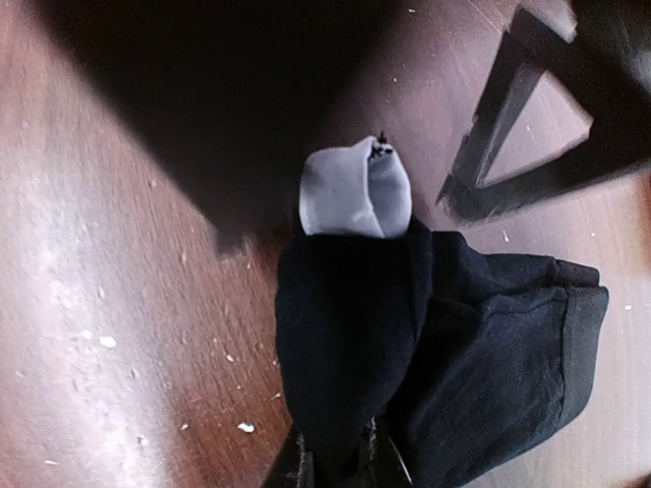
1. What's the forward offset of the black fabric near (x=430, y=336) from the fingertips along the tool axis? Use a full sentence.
The approach depth from the fingertips to the black fabric near (x=430, y=336) is about 0.029 meters.
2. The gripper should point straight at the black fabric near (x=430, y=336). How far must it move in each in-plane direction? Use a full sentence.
To center the black fabric near (x=430, y=336) on the tool axis, the gripper moves 0.033 meters to the right and 0.011 meters up.
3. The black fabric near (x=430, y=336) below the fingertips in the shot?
No.
